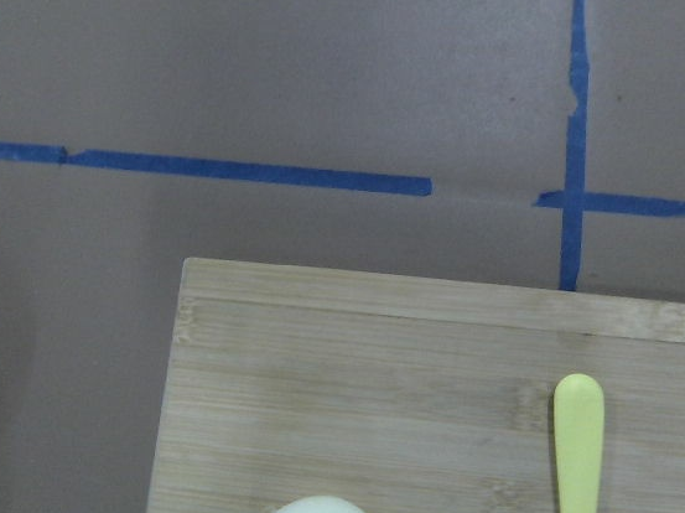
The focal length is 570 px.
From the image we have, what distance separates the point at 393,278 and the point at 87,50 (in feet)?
0.68

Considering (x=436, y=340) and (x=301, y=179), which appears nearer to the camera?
(x=436, y=340)

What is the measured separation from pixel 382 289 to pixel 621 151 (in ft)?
0.46

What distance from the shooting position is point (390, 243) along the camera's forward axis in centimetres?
28.8

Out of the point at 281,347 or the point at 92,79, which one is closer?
the point at 281,347

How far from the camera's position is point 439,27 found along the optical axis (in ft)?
0.99

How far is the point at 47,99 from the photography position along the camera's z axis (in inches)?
12.26

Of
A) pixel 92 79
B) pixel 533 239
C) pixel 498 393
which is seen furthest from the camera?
pixel 92 79

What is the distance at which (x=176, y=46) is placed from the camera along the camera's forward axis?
0.31m

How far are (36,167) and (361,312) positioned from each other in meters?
0.19

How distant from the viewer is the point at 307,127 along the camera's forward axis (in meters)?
0.30

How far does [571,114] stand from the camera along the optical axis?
29.0 centimetres

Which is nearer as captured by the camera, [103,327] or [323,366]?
[323,366]

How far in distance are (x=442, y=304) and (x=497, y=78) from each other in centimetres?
12.3

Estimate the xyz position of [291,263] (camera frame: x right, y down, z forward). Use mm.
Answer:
(-26, 3, 290)

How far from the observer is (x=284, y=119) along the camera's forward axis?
0.30m

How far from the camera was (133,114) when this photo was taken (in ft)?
1.01

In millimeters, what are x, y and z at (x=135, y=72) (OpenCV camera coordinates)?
(-111, -99, 310)

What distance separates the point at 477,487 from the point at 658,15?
256mm

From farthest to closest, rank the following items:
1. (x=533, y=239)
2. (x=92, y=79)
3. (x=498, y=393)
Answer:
(x=92, y=79) > (x=533, y=239) > (x=498, y=393)

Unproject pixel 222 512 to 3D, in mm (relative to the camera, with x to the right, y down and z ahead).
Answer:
(-55, 116, 264)

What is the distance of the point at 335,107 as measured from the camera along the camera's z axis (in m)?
0.30

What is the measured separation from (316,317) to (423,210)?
0.08 meters
